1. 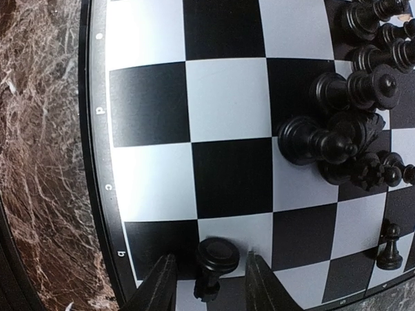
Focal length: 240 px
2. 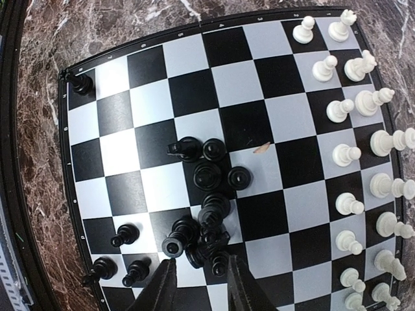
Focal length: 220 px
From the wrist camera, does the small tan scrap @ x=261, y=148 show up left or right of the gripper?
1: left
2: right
2
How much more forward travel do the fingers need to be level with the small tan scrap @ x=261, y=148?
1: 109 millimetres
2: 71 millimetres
2
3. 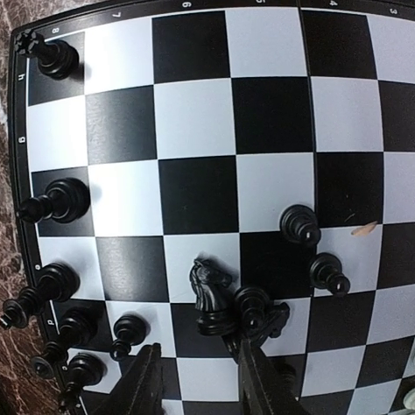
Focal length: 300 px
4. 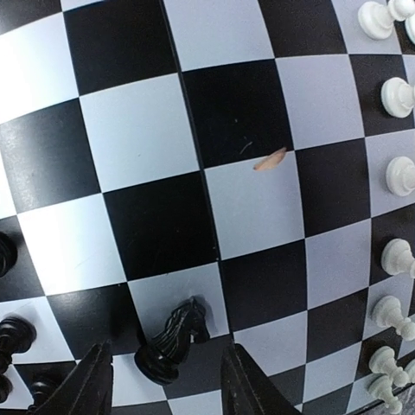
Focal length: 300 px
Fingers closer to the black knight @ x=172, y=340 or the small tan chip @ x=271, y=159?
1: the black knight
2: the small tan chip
1
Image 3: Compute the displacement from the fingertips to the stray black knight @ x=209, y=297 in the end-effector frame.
4 millimetres right, 3 millimetres up, 28 millimetres forward
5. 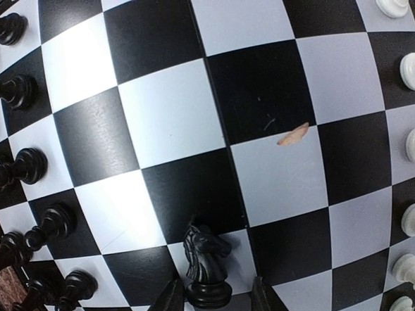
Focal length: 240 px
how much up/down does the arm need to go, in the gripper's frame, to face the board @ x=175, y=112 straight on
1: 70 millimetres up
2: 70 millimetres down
1
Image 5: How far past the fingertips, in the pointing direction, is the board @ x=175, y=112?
18 millimetres
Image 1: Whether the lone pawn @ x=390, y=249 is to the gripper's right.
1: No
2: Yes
2
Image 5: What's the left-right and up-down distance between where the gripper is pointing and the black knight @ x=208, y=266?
4 millimetres left, 19 millimetres up
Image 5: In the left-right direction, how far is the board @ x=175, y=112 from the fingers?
15 millimetres left
